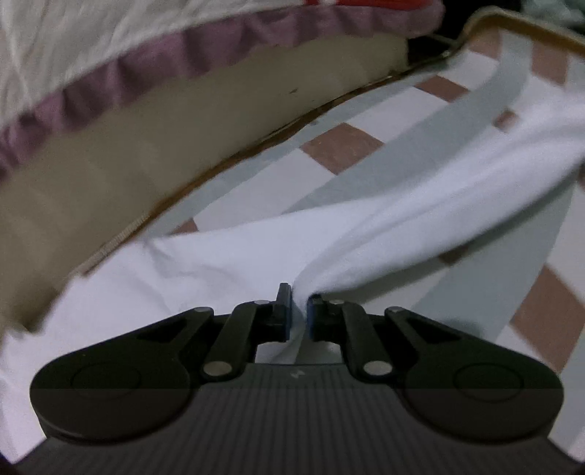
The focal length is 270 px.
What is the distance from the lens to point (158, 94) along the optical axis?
0.627ft

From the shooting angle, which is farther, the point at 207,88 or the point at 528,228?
the point at 207,88

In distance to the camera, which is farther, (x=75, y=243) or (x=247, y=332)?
(x=75, y=243)

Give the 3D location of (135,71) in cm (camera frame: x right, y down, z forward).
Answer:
(-12.9, -12.6, 16.3)

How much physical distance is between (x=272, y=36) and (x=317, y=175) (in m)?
0.13

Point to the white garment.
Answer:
(402, 205)

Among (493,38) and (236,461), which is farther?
(493,38)

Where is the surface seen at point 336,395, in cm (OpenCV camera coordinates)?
(0.9, 3.6, 5.2)

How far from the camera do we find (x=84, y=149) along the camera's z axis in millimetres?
183

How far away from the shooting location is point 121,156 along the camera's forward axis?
0.691ft

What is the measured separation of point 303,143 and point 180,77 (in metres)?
0.13

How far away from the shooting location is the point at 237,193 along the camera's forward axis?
0.773 ft

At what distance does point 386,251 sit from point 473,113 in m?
0.23

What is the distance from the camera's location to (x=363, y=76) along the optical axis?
0.29 metres

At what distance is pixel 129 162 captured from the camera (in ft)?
0.72

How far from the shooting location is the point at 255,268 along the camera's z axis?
181 mm

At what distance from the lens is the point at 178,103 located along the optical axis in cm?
20.8

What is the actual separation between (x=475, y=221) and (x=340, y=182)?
10.5cm
